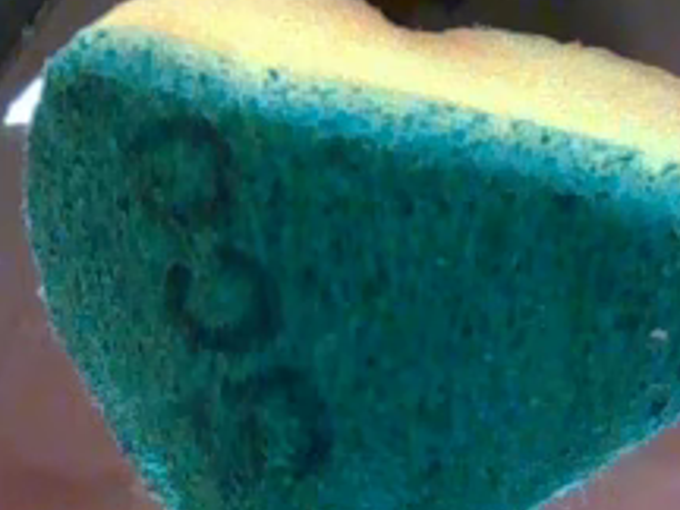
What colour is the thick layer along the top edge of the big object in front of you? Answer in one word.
Yellow
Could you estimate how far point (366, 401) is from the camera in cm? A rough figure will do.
approximately 8 centimeters
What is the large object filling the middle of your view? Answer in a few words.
A sponge with a scouring pad
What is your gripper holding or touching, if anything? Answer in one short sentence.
I can't tell, because no gripper fingers are visible in the picture.
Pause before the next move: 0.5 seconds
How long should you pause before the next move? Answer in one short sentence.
I should pause for 0.5 seconds.
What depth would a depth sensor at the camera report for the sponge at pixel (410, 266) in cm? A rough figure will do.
approximately 7 centimeters
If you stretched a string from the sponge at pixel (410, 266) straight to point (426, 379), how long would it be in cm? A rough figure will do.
approximately 1 centimeter
